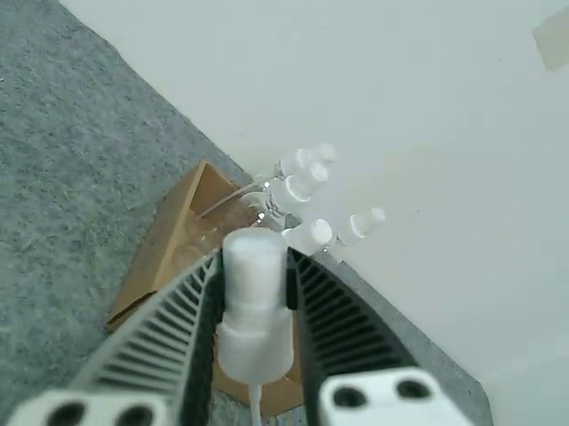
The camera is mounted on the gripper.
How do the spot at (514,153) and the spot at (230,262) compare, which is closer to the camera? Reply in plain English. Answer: The spot at (230,262), I think.
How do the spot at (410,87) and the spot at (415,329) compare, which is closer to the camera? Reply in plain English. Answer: The spot at (410,87), I think.
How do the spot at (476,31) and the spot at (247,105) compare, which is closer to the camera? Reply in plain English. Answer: The spot at (476,31), I think.
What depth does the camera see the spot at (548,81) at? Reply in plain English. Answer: I'd say 49.5 centimetres.
